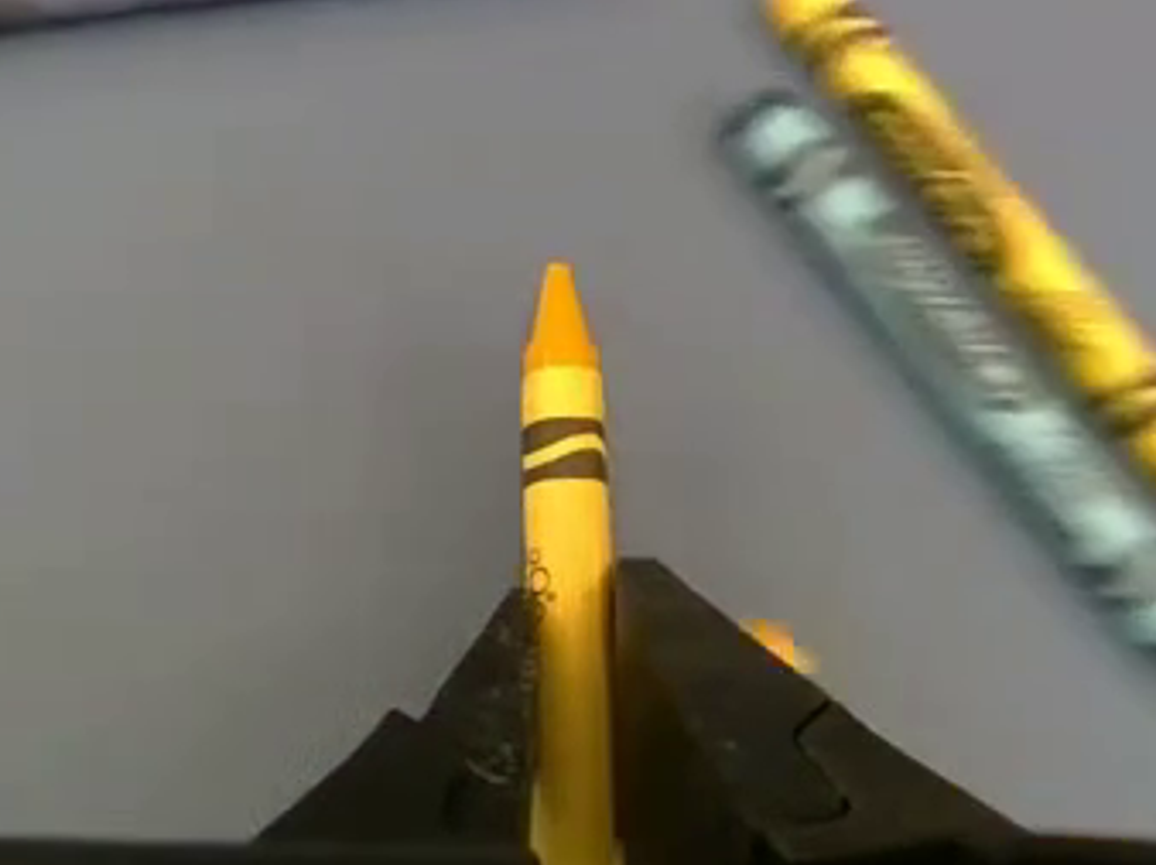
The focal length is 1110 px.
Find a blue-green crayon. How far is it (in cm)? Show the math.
Pixel: (894, 264)
Edges: (960, 430), (1037, 367)
Size in the image = sqrt((1037 - 960)^2 + (430 - 367)^2) = 99 px
Actual size ≈ 1.2 cm
Distance from the camera = focal length * actual size / size in the image = 1110 * 1.2 / 99 = 13.5 cm
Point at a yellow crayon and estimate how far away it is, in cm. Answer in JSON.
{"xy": [1150, 411], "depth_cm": 13.3}
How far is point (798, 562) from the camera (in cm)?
12.5
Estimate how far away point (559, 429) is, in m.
0.107
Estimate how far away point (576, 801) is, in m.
0.087
